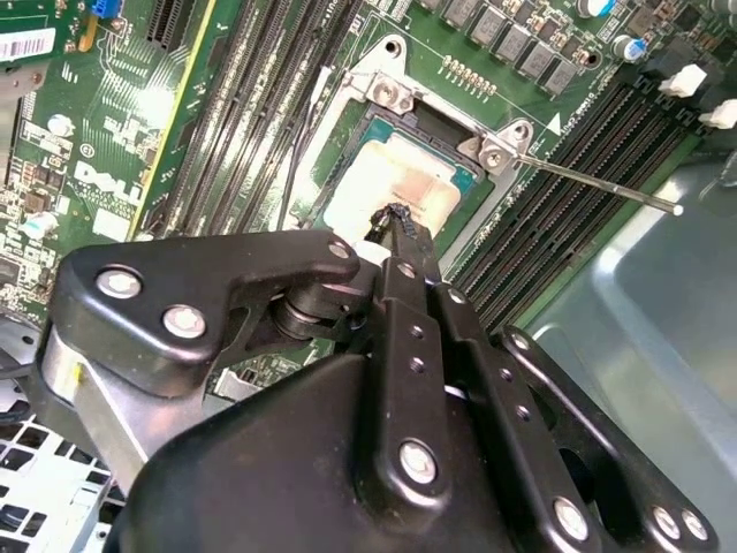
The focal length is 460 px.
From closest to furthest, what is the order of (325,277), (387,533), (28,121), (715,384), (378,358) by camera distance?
(387,533), (378,358), (325,277), (715,384), (28,121)

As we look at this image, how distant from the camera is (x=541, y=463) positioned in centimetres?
7.6

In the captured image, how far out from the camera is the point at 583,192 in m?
0.182

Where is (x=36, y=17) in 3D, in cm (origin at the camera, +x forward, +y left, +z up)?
(11.7, 8.5, 6.6)

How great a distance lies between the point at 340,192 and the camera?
0.571 ft

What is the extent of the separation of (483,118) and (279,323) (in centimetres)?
11.0

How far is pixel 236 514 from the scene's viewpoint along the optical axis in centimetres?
5.3

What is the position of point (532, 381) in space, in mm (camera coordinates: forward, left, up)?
(114, -41, -27)

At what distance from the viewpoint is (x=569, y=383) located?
11.7 cm

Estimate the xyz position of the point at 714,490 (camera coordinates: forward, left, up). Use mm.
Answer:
(123, -95, -59)

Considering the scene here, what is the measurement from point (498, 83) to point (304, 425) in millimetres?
141

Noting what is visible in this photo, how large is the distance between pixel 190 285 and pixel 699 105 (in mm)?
166

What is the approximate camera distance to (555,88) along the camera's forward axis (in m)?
0.157

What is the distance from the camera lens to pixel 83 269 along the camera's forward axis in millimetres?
70

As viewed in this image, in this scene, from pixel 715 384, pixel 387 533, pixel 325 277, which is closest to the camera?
pixel 387 533

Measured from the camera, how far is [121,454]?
6.6 centimetres

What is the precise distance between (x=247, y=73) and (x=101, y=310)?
0.118 meters

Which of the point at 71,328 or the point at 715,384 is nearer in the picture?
the point at 71,328

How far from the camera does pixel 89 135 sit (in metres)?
0.171

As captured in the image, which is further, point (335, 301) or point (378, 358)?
point (335, 301)

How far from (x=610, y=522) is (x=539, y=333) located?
130mm

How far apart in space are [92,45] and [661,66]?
7.37 inches

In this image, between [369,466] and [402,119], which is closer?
[369,466]
